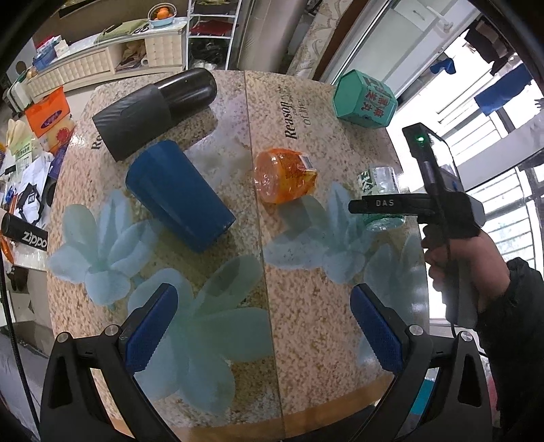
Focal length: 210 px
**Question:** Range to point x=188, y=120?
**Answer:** Maybe 27.5 cm.

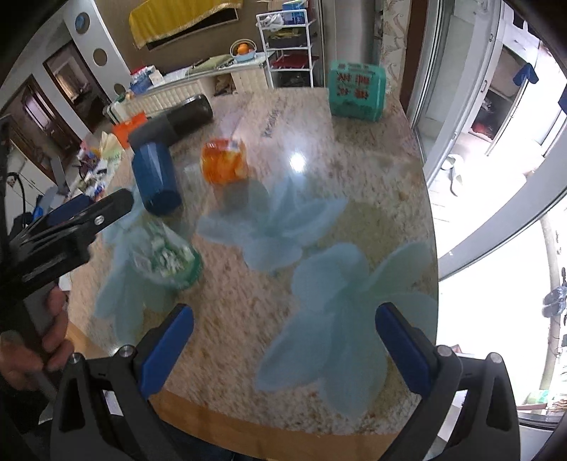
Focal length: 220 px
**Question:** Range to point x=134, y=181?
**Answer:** Maybe 36.1 cm.

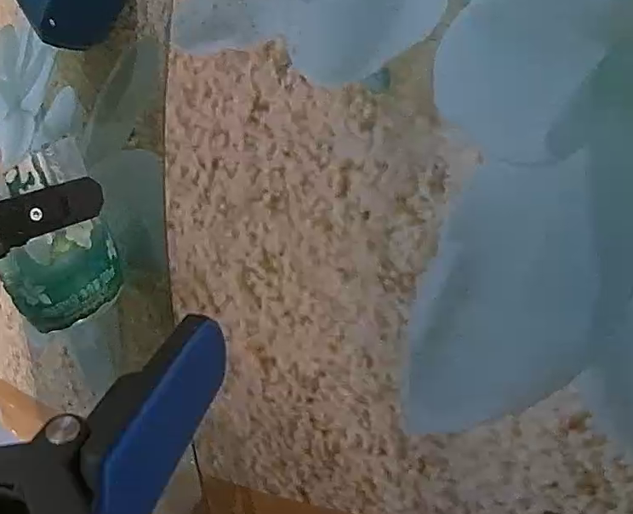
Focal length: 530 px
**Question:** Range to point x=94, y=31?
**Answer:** Maybe 27.9 cm.

